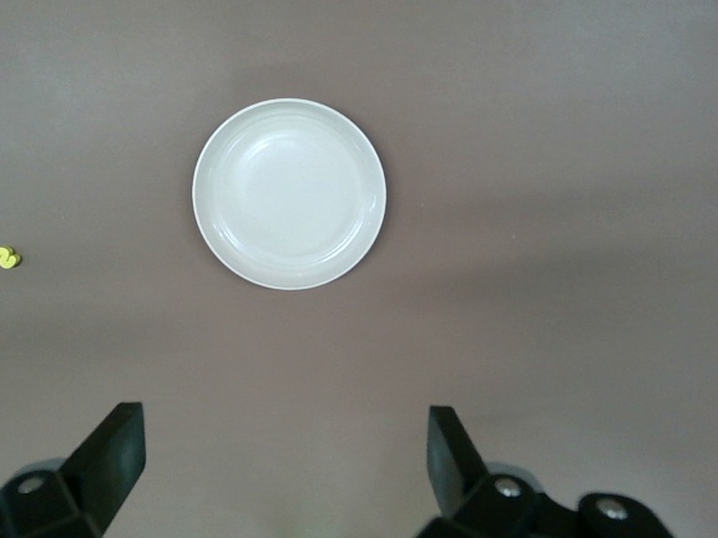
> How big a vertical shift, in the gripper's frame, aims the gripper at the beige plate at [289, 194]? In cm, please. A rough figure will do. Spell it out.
Seven centimetres up.
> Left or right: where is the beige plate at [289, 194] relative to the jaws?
Left.
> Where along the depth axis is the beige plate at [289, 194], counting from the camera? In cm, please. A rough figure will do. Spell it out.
Fifty-one centimetres.
